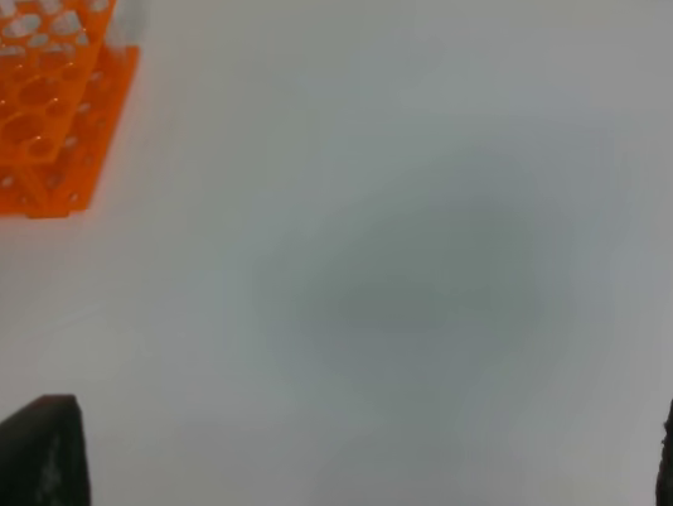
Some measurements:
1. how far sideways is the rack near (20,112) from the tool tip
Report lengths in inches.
About 7.9 inches left.
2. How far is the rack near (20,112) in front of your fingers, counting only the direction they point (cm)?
Roughly 39.9 centimeters ahead of the tips.
